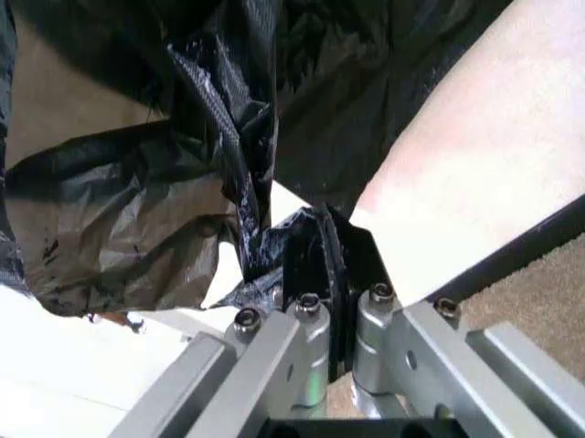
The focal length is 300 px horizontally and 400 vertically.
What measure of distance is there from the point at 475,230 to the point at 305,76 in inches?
12.92

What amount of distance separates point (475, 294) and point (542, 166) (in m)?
0.213

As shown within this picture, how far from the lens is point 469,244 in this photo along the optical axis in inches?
17.89

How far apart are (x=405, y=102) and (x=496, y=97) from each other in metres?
0.106

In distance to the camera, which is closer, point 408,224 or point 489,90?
point 489,90

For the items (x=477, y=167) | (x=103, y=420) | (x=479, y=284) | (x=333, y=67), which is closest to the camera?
(x=333, y=67)

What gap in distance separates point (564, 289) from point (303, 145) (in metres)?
0.414

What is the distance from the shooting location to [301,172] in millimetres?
342

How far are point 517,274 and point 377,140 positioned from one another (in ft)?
1.092

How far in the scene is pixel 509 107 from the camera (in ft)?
1.065

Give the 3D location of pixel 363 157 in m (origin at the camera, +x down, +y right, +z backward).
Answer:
(-0.054, 0.083, -0.339)

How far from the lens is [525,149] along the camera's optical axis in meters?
0.353

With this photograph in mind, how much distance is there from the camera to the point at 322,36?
0.253 m

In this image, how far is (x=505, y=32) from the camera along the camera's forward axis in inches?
11.08

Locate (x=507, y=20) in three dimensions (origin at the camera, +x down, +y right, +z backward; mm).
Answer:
(-141, 205, -276)

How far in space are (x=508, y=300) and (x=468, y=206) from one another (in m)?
0.165

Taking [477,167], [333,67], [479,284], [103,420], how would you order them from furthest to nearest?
1. [103,420]
2. [479,284]
3. [477,167]
4. [333,67]

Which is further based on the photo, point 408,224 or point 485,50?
point 408,224

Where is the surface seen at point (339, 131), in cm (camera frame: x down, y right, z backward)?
(-7.1, 5.2, -31.5)

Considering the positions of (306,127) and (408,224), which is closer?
(306,127)

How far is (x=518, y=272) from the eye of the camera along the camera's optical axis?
473 millimetres

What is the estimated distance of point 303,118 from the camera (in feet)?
0.994

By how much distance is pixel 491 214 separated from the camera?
0.417 metres
